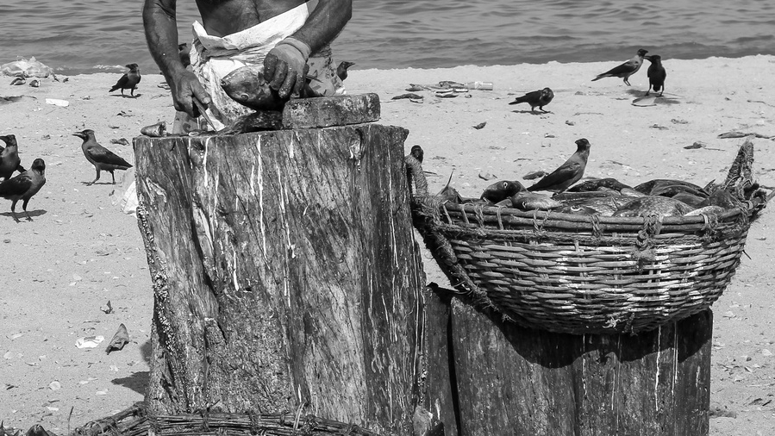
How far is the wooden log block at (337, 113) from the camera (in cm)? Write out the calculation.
Edges: (282, 116), (380, 106)
Actual size ~ 27.8 cm
Size in the image = sqrt((380 - 282)**2 + (116 - 106)**2) = 99 px
Focal length ~ 1360 px
Depth = focal length * actual size / size in the image = 1360 * 27.8 / 99 = 381.9 cm
